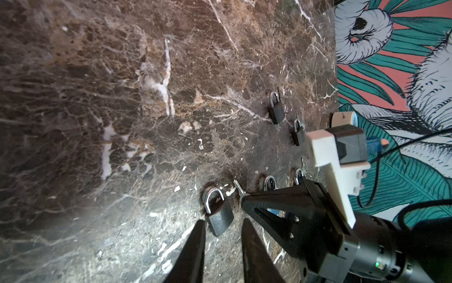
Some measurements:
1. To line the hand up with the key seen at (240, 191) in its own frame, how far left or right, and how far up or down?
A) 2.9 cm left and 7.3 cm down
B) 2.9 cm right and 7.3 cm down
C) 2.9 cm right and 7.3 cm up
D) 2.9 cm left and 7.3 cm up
B
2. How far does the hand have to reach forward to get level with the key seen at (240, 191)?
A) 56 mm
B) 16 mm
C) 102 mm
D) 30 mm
C
